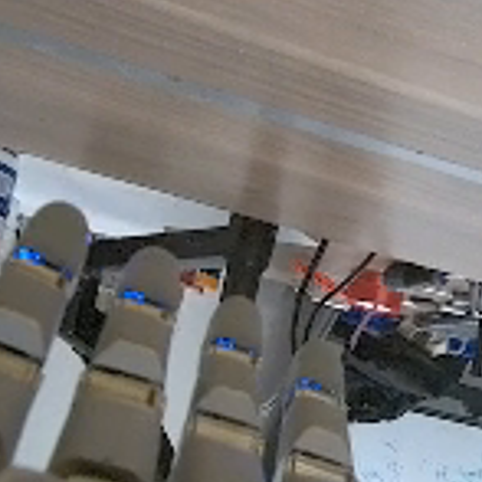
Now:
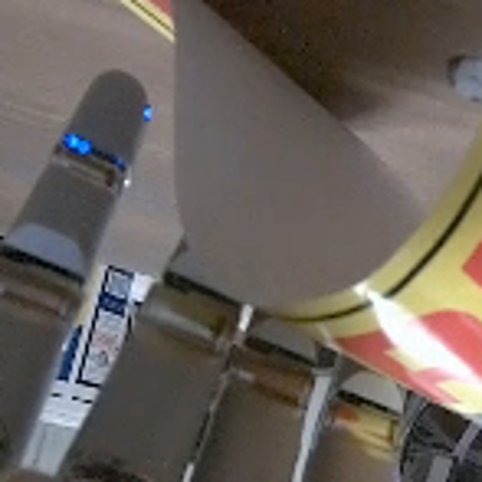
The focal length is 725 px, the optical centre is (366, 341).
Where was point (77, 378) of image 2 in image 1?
out of view
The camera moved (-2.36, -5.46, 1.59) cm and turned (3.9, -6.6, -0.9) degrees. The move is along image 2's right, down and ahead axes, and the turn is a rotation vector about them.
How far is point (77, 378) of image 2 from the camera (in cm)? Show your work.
Same point in image 1: out of view, so can't triangulate
Estimated depth ≈ 88.1 cm
